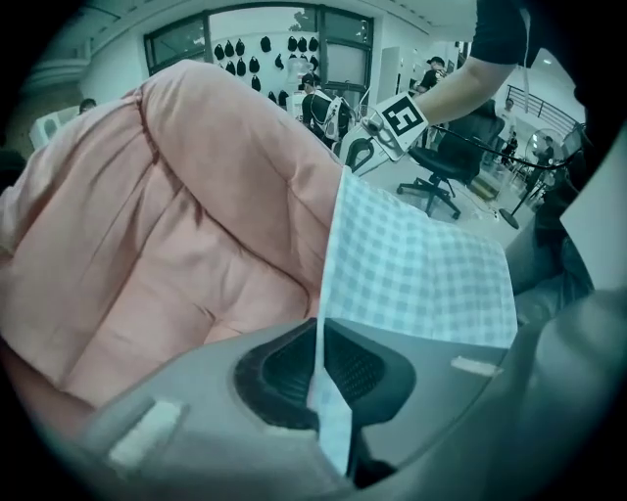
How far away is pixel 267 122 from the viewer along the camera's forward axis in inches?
5.98

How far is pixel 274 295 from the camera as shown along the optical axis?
9.27 inches

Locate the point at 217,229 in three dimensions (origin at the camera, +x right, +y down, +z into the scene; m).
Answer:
(-0.149, -0.023, 0.196)

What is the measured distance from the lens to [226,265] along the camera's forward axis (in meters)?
0.196

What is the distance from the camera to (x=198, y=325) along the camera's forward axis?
0.547 feet

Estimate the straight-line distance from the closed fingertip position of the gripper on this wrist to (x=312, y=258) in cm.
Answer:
12.4

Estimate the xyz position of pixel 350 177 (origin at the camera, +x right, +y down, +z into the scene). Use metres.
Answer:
(0.047, -0.095, 0.196)

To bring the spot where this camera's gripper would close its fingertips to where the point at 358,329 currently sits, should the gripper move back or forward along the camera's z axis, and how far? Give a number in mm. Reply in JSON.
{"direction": "back", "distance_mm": 21}

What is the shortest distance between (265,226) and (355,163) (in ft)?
0.741

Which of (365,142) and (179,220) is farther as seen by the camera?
(365,142)

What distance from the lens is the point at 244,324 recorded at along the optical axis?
0.675 feet

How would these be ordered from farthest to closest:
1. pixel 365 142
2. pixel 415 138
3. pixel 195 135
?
1. pixel 365 142
2. pixel 415 138
3. pixel 195 135

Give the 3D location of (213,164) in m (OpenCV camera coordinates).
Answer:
(-0.135, -0.105, 0.156)

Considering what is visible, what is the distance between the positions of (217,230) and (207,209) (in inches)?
1.37

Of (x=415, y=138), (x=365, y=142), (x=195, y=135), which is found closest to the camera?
(x=195, y=135)

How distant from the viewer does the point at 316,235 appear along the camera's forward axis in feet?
0.674

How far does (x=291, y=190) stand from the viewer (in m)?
0.189

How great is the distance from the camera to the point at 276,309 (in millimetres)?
233

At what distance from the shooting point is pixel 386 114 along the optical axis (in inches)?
7.38

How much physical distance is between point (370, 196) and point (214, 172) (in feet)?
0.717

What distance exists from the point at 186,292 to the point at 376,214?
0.284 m

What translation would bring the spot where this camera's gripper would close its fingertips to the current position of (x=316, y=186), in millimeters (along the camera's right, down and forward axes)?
(-8, -129, 73)

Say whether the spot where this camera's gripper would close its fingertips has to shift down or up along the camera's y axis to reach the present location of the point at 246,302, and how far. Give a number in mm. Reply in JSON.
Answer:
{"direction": "down", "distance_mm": 37}

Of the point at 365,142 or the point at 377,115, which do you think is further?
the point at 365,142

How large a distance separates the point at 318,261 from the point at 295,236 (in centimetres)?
5.3

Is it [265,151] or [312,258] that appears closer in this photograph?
[265,151]

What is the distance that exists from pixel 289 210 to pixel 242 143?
108 millimetres
